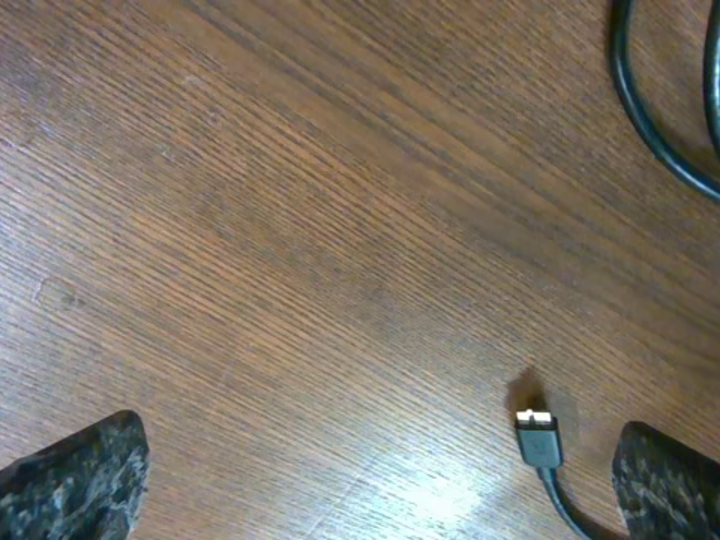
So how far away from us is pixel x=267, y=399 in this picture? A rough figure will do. about 18 cm
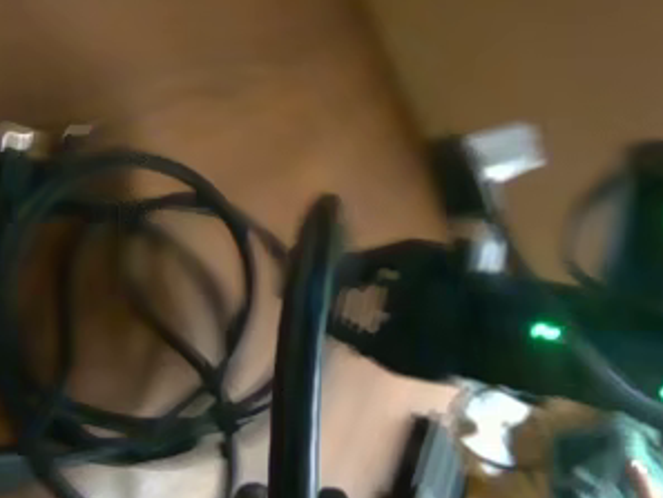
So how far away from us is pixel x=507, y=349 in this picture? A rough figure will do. about 34 cm
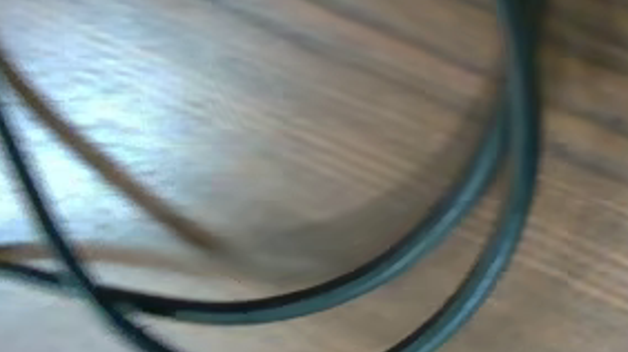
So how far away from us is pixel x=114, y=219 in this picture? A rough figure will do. about 20 cm
